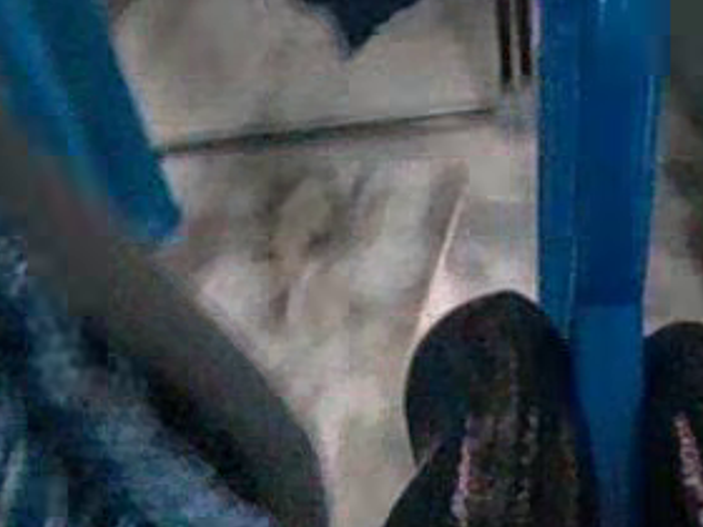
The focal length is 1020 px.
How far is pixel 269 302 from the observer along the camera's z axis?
1.121 m

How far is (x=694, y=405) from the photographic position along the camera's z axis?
0.235 feet

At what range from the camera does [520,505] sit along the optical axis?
0.064 meters

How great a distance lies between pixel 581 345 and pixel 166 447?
0.742 feet

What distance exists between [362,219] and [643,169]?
3.698ft

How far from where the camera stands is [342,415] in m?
1.000

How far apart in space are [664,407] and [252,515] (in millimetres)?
263

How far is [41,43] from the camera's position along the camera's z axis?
821 millimetres

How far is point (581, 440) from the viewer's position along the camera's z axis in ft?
0.236

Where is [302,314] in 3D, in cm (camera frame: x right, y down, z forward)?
(-4.9, 5.5, 110.0)

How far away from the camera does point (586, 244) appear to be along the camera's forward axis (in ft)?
0.252

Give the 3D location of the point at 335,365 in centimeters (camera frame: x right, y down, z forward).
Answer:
(-1.5, 10.4, 104.6)

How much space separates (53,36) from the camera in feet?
2.739

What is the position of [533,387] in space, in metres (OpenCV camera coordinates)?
(0.014, 0.009, 0.075)

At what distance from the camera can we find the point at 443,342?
3.38 inches
